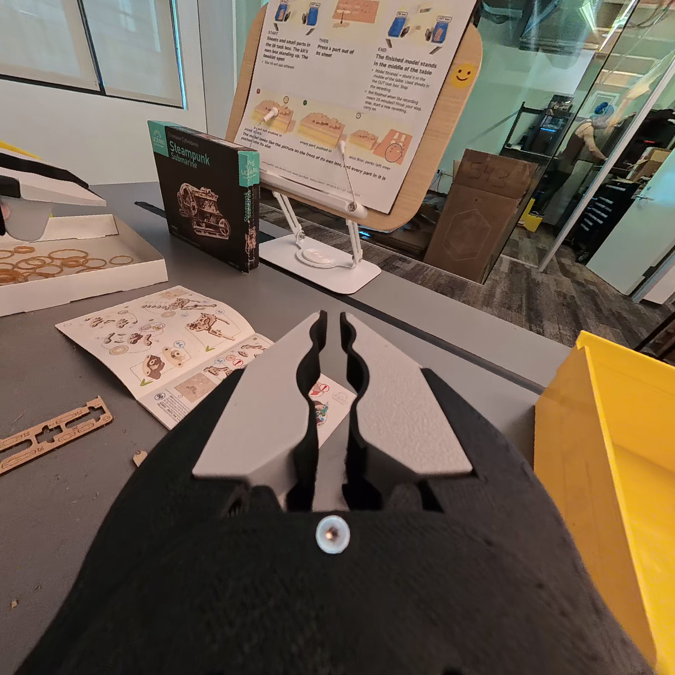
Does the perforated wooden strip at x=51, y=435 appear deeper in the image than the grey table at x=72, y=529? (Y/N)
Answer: Y
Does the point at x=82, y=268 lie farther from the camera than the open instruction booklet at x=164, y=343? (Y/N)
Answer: Y
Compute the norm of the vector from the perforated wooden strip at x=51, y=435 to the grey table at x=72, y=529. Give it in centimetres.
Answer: 8.1
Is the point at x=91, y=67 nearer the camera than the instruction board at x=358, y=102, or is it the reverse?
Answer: instruction board at x=358, y=102
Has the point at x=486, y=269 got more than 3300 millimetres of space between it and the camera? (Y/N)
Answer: N
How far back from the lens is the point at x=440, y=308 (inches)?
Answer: 19.9
